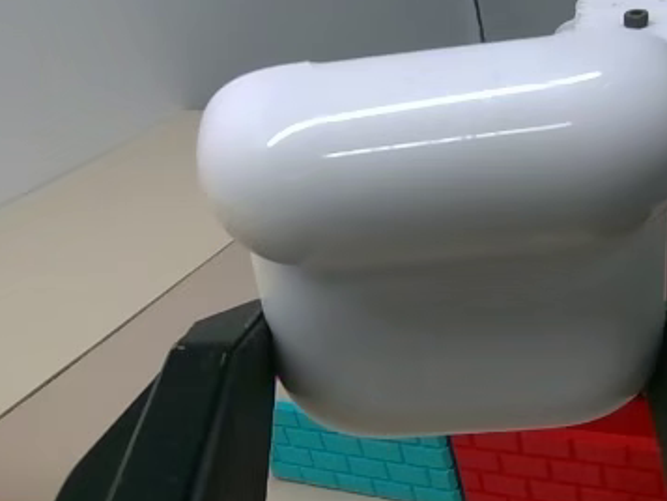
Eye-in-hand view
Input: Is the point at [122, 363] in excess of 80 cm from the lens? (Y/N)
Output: N
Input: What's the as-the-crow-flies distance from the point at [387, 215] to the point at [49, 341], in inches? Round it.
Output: My estimate is 15 in.
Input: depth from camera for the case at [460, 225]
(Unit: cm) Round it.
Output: 7 cm or so.
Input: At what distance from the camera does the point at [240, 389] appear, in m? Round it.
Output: The camera is 0.08 m from the point at [240, 389].
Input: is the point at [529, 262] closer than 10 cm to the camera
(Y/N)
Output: Y
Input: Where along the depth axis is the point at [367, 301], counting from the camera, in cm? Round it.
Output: It's about 9 cm away.
